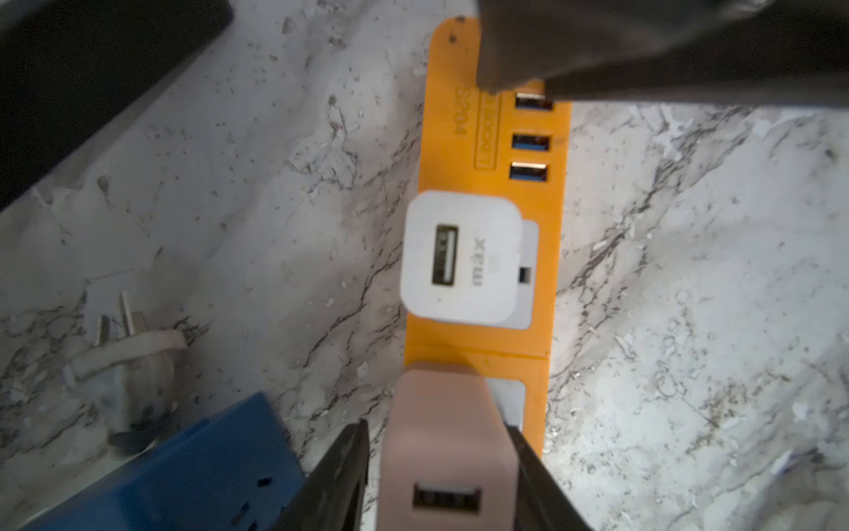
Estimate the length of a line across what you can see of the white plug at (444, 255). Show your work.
Actual span ≈ 2.5 cm
Opposite edges: (403, 252), (519, 263)
Span in pixels = sqrt((519 - 403)^2 + (263 - 252)^2) = 117 px
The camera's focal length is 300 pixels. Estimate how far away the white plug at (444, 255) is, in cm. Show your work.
Depth = focal length * actual span / span in pixels = 300 * 2.5 / 117 = 6.4 cm
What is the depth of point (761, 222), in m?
0.13
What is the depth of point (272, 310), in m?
0.13
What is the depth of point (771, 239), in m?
0.13
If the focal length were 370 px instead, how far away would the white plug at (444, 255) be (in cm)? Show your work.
Depth = focal length * actual span / span in pixels = 370 * 2.5 / 117 = 7.9 cm
